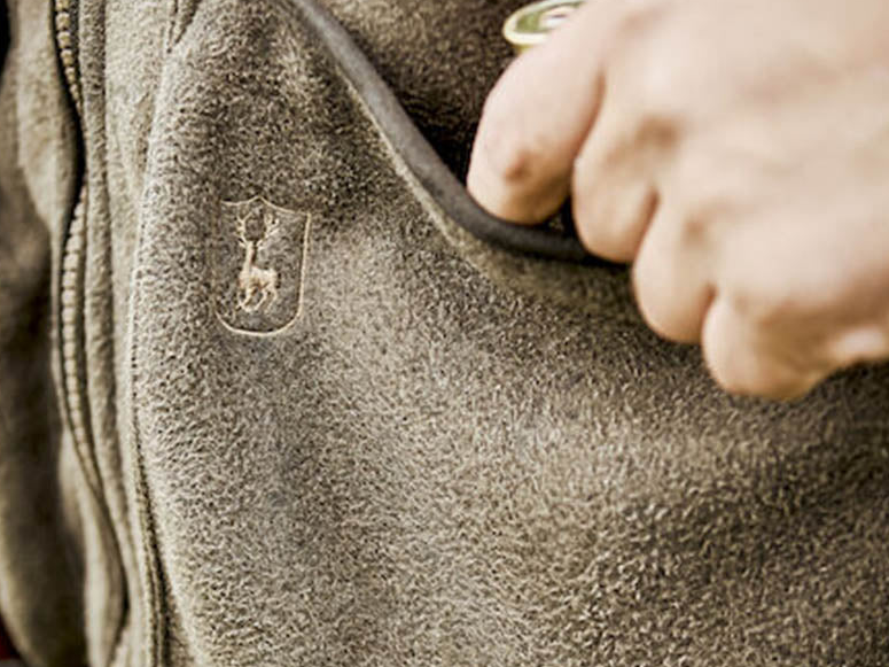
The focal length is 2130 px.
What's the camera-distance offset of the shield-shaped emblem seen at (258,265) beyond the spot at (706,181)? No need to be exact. 7 cm more distance.
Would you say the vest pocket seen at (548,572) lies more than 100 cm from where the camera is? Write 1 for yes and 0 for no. 0
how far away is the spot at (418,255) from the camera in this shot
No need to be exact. Somewhere near 41 cm.
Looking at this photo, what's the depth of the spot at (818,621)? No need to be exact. Roughly 40 cm from the viewpoint.
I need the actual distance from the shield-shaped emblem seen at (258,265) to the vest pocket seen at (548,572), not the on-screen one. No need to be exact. Estimated: 8 cm.
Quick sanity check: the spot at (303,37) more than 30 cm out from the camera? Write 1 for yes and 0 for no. 1
